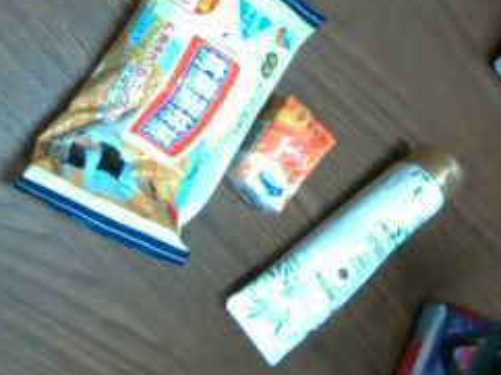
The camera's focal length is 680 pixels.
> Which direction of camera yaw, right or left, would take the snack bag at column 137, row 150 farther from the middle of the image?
Right
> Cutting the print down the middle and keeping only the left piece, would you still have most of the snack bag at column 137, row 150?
Yes
